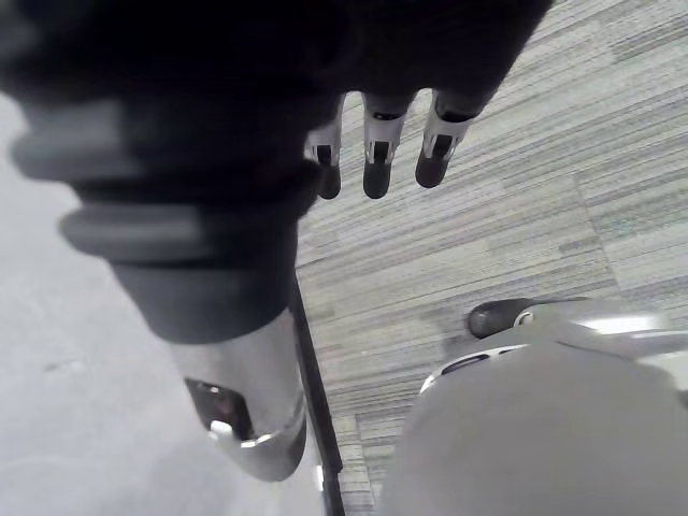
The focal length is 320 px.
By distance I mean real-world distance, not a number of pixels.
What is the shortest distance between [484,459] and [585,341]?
111 millimetres

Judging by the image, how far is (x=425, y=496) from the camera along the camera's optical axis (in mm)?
135

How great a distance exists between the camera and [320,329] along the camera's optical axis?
0.730 m

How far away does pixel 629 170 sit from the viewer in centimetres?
52.5

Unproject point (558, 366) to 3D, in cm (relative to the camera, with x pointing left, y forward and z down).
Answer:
(-12.1, 17.4, 5.2)

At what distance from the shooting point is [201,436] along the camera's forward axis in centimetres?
44.3

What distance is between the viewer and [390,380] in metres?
0.650

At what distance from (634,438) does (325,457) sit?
65.5 centimetres

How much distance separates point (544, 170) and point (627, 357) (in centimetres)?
52.0

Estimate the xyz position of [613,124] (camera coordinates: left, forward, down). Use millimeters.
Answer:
(-473, 541, -247)

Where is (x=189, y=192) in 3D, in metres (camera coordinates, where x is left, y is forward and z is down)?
(0.021, 0.047, -0.011)

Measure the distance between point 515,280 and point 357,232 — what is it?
32.2cm

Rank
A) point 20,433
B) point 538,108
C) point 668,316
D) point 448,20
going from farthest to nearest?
point 538,108 > point 668,316 > point 20,433 > point 448,20

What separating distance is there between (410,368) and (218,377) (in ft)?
2.034

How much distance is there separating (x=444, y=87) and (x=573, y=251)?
0.608 metres

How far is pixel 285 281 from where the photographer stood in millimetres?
66

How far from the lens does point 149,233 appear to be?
0.048 metres

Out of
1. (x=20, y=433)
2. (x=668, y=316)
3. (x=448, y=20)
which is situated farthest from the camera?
(x=668, y=316)

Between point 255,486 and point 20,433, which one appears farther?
point 255,486

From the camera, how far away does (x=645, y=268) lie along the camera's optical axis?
0.501 meters

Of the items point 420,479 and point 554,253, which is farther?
point 554,253

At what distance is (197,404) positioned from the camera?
74 millimetres

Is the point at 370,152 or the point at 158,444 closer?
the point at 370,152
